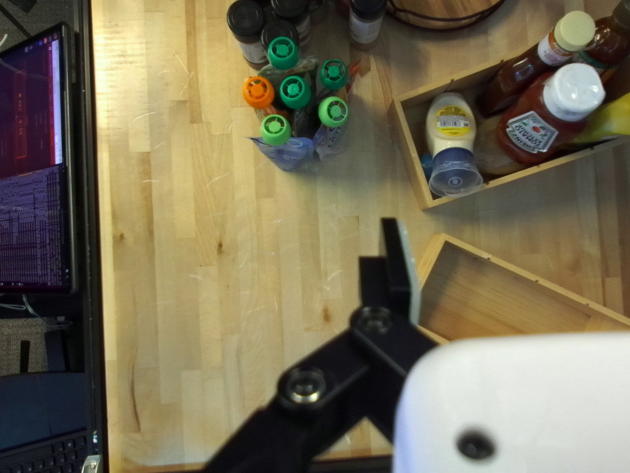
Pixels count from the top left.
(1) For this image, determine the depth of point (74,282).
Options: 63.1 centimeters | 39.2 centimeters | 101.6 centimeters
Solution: 63.1 centimeters
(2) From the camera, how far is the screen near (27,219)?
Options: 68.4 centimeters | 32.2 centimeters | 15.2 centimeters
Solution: 68.4 centimeters
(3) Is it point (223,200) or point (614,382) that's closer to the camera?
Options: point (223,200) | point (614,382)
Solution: point (614,382)
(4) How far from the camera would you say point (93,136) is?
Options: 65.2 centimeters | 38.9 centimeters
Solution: 65.2 centimeters
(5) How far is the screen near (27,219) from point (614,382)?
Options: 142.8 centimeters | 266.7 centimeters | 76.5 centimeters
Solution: 76.5 centimeters
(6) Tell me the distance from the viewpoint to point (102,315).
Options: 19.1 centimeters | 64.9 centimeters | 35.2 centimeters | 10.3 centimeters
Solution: 64.9 centimeters
